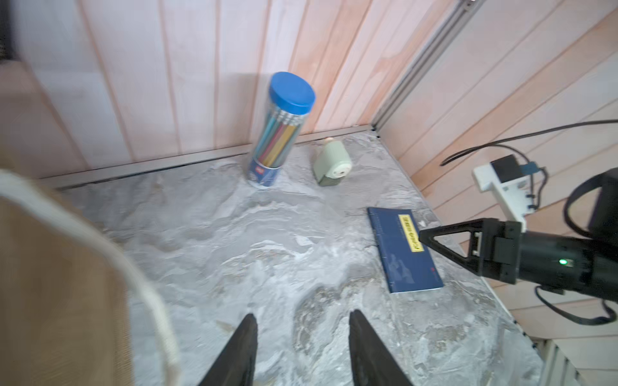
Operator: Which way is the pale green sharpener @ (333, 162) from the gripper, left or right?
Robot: right
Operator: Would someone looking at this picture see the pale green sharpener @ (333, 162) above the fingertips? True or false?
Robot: True
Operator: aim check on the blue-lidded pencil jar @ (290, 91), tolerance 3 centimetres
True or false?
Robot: False
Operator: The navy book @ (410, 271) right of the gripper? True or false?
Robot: True
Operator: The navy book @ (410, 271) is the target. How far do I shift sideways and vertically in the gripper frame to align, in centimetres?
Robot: 23.2 right, then 25.6 down
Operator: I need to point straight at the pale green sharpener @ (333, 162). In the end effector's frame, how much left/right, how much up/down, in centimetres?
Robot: 6.2 right, then 5.4 down
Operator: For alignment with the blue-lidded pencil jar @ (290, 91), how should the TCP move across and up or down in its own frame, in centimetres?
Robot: 1.7 left, then 7.5 up
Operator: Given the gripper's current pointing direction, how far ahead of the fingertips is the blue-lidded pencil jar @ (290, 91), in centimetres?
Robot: 25.4
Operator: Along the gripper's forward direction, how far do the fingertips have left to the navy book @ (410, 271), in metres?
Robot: 0.287
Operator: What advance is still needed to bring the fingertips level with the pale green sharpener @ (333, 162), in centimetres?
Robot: 36.4
